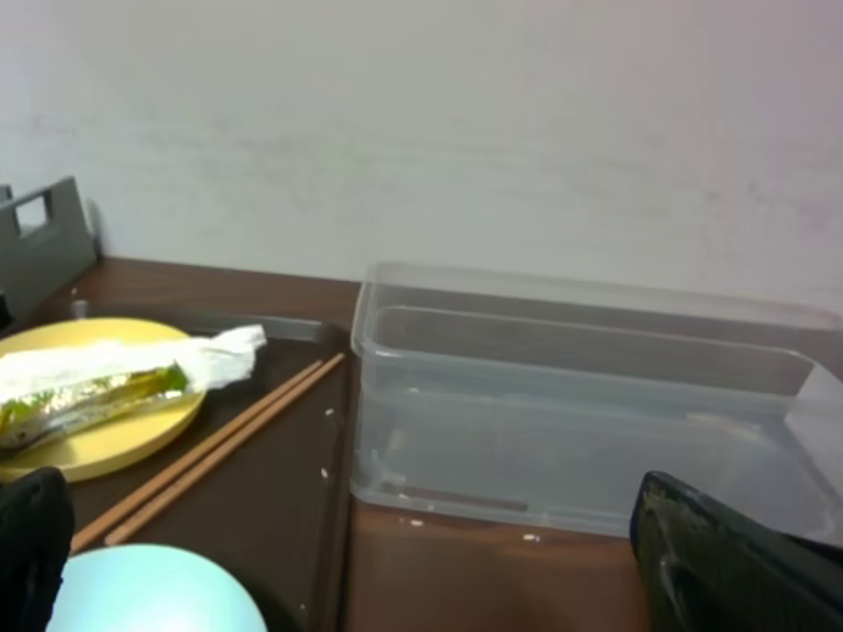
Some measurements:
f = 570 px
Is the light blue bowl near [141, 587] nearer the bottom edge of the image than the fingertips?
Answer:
Yes
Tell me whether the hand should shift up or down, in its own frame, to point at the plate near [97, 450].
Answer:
Down
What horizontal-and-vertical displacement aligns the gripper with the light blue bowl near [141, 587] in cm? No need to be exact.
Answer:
Left: 9cm; down: 14cm
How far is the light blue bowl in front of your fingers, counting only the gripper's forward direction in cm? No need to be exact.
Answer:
10cm
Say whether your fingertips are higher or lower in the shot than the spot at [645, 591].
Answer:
Higher
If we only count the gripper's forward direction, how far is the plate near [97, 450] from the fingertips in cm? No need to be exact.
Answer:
22cm
